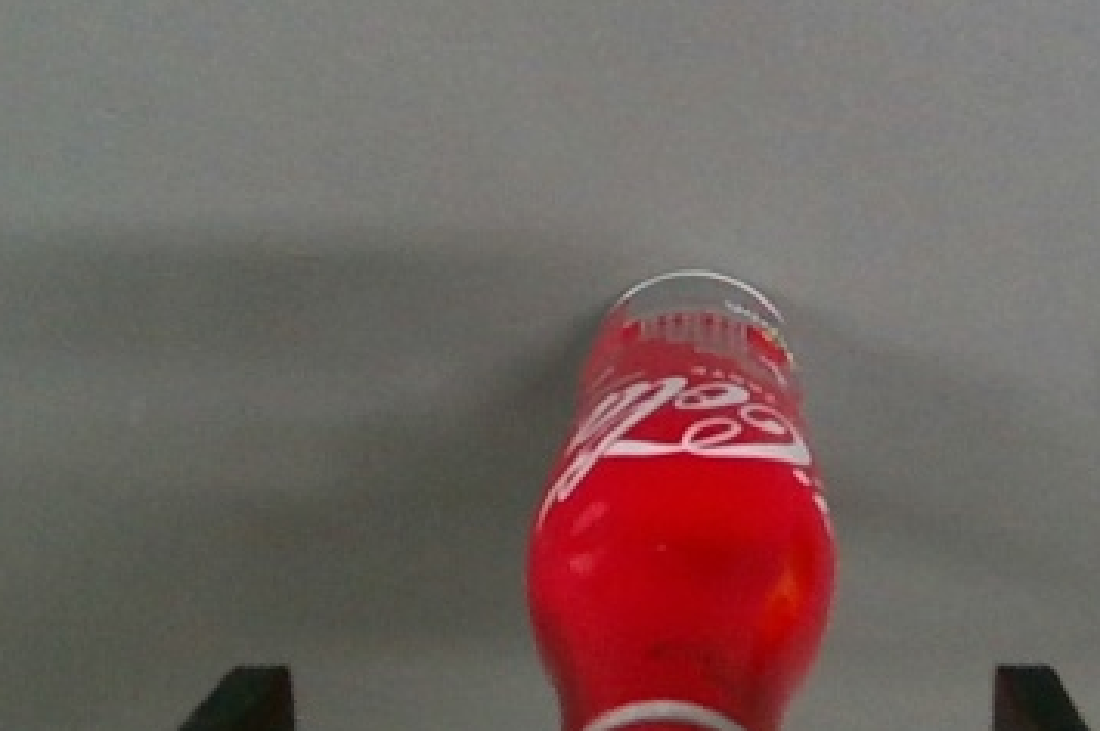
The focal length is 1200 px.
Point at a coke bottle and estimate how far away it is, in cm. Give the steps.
Position in the image: (683, 559)
Edges: (537, 645), (819, 645)
Size in pixels = 819 - 537 = 282 px
Real size ≈ 4.1 cm
Distance = focal length · real size / size in pixels = 1200 · 4.1 / 282 = 17.4 cm
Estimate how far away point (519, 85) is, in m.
0.288
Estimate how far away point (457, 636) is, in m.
0.323
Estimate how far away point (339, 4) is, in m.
0.283
